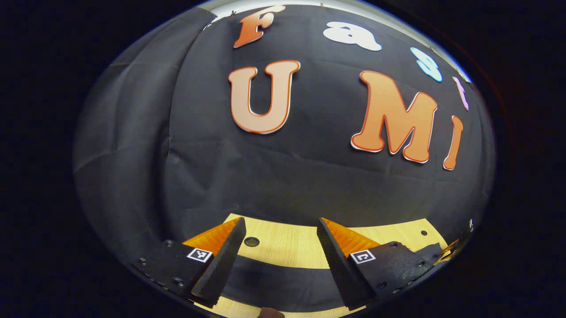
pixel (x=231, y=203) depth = 66.5 cm.
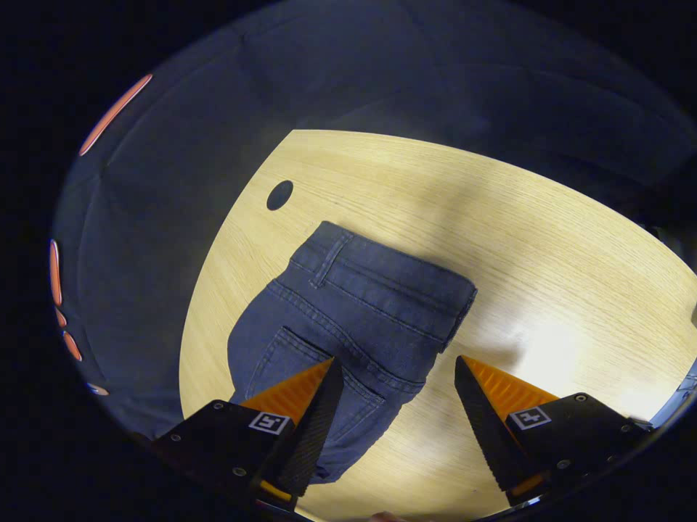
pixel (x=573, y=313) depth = 11.6 cm.
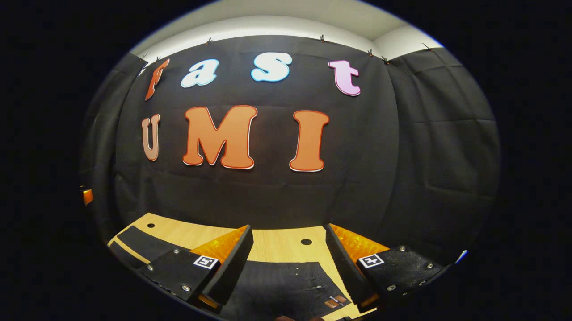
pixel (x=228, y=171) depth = 57.2 cm.
